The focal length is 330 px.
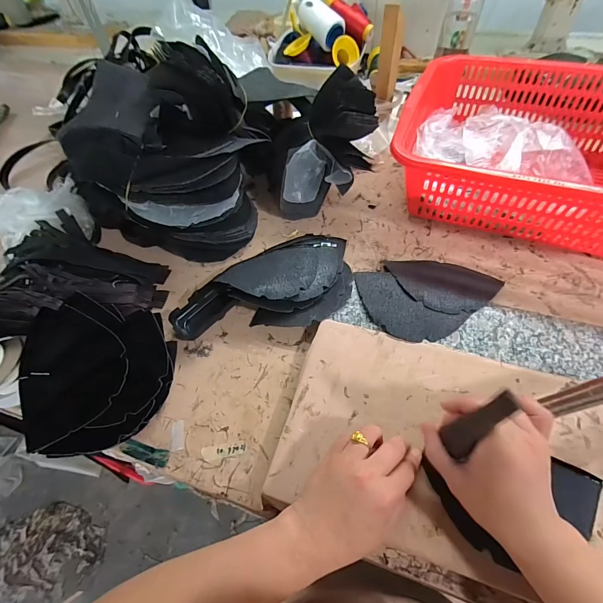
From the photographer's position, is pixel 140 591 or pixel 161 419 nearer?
pixel 140 591

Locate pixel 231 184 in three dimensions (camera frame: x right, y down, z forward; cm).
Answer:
(-10.4, -17.3, 49.0)

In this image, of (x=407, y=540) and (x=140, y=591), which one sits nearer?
(x=140, y=591)

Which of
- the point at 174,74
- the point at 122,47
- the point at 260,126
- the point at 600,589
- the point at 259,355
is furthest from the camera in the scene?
the point at 122,47

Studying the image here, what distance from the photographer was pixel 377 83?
2.270 ft

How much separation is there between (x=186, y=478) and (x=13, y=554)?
3.307 feet

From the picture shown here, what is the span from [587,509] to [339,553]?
0.233m

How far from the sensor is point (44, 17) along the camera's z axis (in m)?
1.146

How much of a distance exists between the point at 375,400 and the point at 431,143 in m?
0.407

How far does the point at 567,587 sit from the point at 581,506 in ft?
0.327

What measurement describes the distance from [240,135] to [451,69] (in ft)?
1.273

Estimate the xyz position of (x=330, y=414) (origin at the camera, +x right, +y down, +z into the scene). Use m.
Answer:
(0.033, 0.126, 0.369)

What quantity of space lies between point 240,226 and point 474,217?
1.188 ft

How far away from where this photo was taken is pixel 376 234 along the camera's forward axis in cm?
54.9

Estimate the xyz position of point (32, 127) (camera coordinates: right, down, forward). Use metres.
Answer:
(-0.652, -0.422, 0.803)

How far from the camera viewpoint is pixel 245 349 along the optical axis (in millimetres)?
444

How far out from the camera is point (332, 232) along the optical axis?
1.829 feet

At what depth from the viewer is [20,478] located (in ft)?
3.307

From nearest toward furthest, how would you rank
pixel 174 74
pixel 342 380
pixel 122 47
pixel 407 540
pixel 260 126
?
1. pixel 407 540
2. pixel 342 380
3. pixel 174 74
4. pixel 260 126
5. pixel 122 47

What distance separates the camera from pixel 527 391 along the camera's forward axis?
0.369 metres

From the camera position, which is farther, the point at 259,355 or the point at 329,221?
the point at 329,221

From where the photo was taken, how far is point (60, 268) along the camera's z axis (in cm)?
45.1

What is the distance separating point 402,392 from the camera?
376 millimetres
